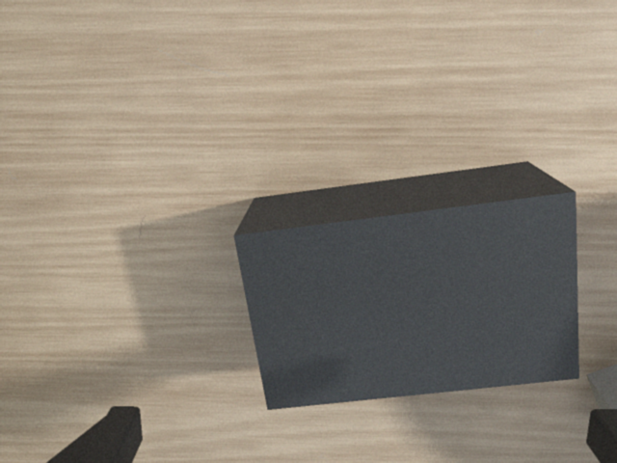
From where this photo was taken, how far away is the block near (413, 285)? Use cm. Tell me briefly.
About 16.5 cm from the camera.
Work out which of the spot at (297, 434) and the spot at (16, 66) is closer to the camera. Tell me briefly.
It looks like the spot at (16, 66) is nearer.
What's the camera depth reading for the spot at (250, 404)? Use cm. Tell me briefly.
Approximately 22.7 cm.
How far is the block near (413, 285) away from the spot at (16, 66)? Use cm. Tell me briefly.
Around 14.3 cm, point to point.
